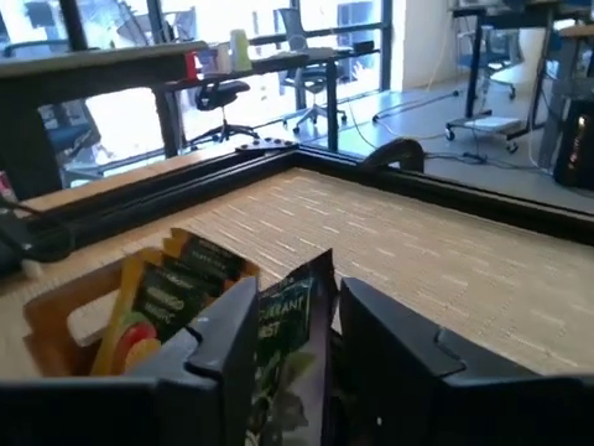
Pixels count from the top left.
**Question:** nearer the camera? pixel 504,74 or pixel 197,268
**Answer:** pixel 197,268

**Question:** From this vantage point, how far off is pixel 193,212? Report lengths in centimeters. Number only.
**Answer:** 40.7

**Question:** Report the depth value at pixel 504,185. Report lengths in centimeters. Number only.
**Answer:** 259.6

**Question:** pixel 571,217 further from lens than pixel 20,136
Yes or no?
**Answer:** No.

